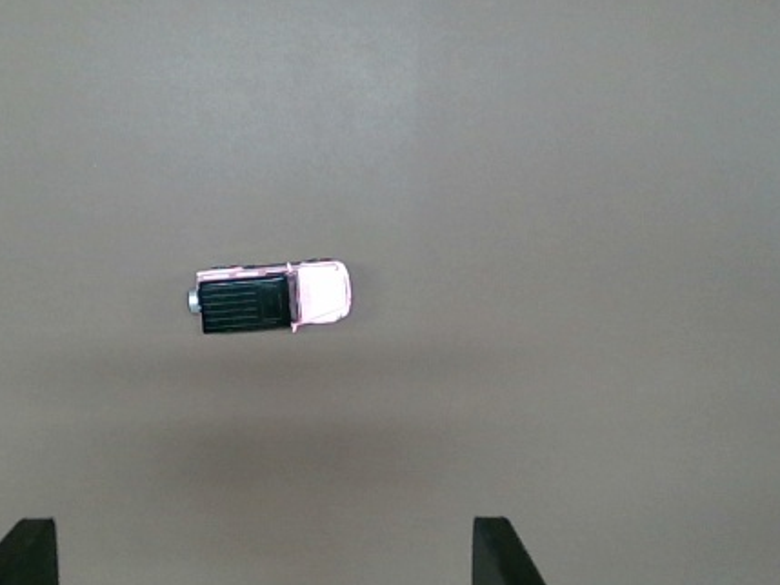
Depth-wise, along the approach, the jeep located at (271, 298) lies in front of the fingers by 40 centimeters.
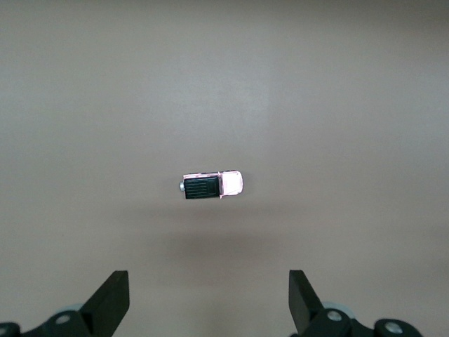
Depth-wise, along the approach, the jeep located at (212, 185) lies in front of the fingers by 40 centimeters.
